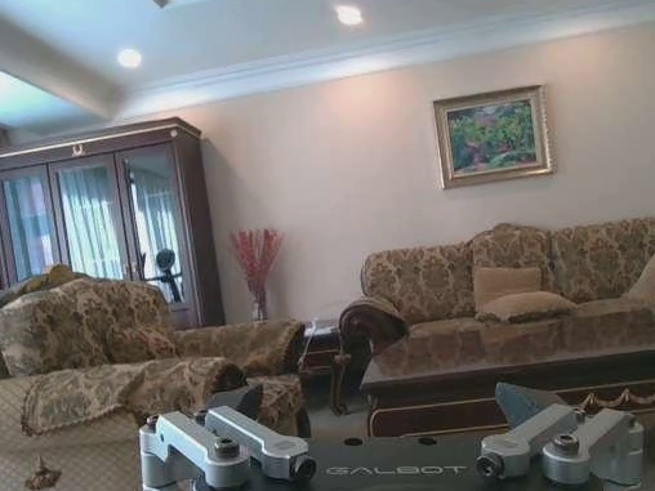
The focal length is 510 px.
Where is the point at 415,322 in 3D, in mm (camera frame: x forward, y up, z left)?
(3357, -519, -591)

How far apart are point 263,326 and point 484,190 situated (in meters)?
2.053

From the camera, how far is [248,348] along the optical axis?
2393 mm

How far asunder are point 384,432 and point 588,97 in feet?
10.021

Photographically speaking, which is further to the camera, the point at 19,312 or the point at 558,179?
the point at 558,179

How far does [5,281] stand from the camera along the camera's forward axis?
3.779 metres

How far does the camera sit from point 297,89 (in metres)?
3.926

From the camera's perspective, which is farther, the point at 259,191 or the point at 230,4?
the point at 259,191

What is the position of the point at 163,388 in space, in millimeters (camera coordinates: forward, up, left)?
(1472, -415, 474)

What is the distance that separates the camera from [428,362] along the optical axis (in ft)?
5.995

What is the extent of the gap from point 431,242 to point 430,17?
156.6cm

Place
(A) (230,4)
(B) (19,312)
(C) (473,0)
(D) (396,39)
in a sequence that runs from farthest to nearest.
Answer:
(D) (396,39), (C) (473,0), (A) (230,4), (B) (19,312)

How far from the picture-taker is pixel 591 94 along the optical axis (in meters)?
3.589

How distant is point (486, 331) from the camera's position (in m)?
2.302

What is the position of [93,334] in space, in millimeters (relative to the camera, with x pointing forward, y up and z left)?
(1909, -332, 865)

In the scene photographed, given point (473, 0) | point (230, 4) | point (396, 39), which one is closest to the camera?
point (230, 4)

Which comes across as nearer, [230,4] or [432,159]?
[230,4]

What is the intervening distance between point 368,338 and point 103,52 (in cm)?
255.4

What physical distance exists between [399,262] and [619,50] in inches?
85.44

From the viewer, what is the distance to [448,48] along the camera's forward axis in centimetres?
375.6

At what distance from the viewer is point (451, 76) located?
12.302 ft

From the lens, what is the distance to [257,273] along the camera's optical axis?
12.335 ft

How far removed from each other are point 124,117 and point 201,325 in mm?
1810
